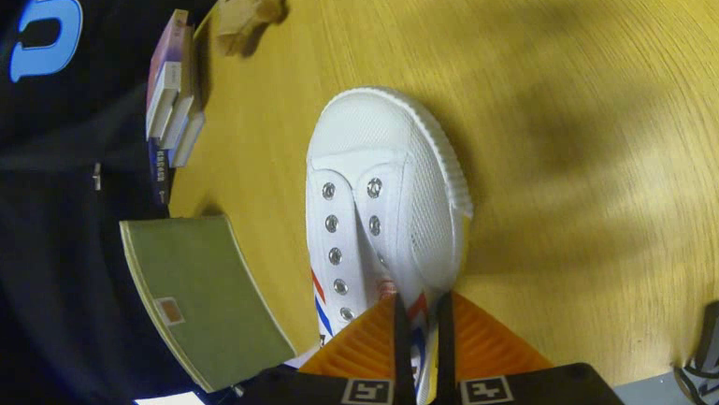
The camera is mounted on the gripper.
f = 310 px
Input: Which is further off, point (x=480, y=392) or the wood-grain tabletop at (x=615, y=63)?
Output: wood-grain tabletop at (x=615, y=63)
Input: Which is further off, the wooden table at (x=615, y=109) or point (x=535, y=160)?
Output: point (x=535, y=160)
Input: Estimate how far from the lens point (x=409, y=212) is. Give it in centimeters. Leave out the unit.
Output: 12.7
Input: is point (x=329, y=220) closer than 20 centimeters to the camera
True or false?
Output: true
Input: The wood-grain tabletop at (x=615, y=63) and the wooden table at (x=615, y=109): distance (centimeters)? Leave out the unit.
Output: 3.4
